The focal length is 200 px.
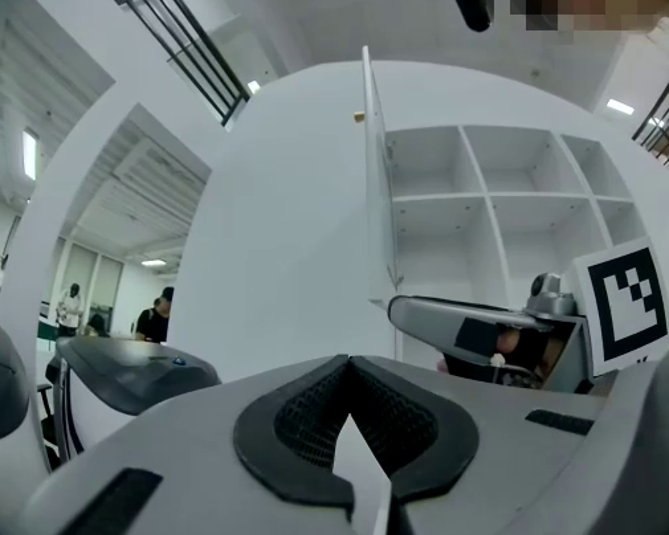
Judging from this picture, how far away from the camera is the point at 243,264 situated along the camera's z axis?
3.119 feet

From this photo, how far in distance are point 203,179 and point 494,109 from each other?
7.278 ft

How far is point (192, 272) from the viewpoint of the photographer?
42.01 inches

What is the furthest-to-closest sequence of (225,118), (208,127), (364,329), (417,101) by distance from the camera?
1. (225,118)
2. (208,127)
3. (417,101)
4. (364,329)

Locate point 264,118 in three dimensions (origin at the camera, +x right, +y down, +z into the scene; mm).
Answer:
(-605, -1247, 1395)

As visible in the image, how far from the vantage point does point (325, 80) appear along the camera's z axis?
1.352 meters

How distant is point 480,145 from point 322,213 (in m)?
0.718

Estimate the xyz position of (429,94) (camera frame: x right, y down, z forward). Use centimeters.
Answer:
(59.8, -110.2, 94.0)

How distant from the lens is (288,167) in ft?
3.494

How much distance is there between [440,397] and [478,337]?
60mm

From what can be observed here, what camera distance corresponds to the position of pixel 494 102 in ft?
2.575

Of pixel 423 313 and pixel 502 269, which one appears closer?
pixel 423 313

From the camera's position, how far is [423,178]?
769mm

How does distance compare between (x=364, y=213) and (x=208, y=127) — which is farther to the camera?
(x=208, y=127)

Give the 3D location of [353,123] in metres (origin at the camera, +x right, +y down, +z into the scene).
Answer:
(0.104, -0.859, 1.028)

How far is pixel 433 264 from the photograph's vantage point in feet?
2.183

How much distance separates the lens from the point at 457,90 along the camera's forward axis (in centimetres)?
89.3

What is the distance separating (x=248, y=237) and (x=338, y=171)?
0.573 m

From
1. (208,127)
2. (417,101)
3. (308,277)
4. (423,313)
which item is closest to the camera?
(423,313)

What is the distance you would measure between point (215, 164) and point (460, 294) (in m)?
1.857

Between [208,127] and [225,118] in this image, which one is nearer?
[208,127]

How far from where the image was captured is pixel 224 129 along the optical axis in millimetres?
1422

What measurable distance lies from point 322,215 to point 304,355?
59.8 centimetres
